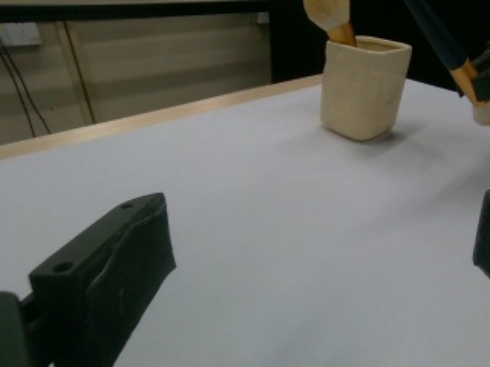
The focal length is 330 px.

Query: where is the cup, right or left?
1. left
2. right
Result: 2
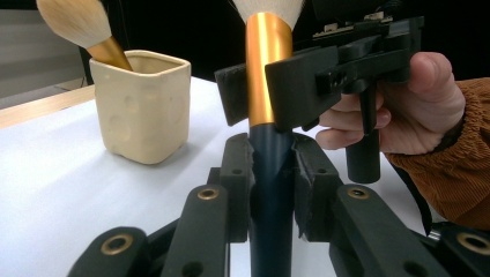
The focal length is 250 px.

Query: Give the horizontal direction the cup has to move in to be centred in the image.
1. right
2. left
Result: 1
